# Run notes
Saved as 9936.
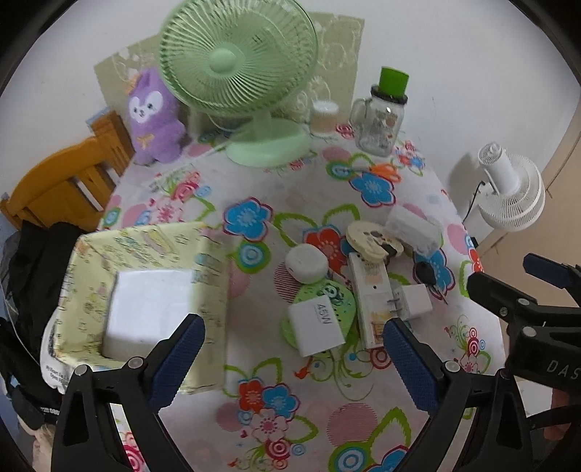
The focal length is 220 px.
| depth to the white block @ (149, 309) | 24.0 centimeters |
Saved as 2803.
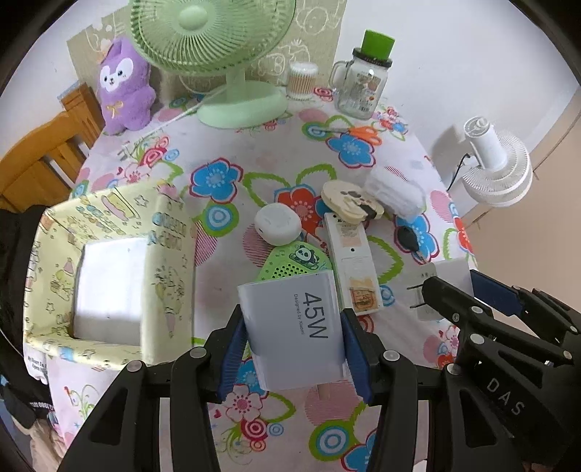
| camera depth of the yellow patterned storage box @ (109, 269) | 21.0 centimeters |
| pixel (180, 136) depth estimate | 31.2 centimeters |
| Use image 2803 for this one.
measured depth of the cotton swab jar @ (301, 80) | 33.4 centimeters |
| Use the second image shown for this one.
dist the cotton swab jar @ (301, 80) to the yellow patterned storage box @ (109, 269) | 44.9 centimeters |
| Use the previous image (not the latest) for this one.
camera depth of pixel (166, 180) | 36.8 centimeters |
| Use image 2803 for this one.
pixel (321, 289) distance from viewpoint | 9.9 centimeters |
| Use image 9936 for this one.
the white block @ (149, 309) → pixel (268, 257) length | 17.5 centimeters |
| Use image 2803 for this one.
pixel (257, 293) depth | 9.8 centimeters |
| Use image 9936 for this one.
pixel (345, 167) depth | 38.3 centimeters |
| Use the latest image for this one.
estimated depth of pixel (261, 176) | 28.7 centimeters |
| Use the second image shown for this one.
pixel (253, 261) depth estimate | 24.2 centimeters |
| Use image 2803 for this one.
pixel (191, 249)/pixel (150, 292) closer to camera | Pixel (150, 292) |
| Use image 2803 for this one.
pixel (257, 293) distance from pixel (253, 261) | 14.6 centimeters |
